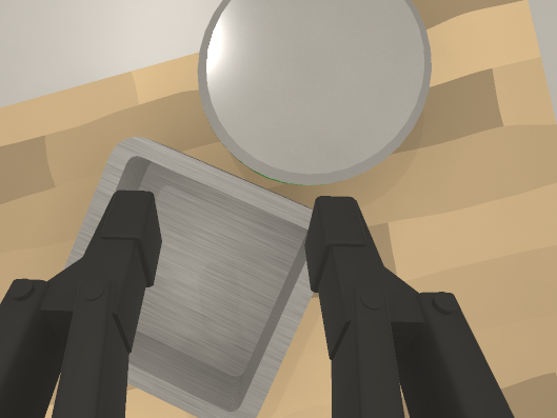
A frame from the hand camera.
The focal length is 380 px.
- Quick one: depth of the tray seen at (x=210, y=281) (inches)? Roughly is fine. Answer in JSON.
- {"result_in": 7}
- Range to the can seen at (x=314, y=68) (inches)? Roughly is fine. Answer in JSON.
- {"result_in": 5}
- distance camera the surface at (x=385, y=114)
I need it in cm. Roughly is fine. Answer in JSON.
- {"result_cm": 14}
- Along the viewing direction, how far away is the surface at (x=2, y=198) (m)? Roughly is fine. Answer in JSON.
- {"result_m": 0.17}
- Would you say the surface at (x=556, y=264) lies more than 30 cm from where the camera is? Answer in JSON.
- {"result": false}
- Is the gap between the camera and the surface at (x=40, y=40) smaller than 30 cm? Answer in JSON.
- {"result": true}
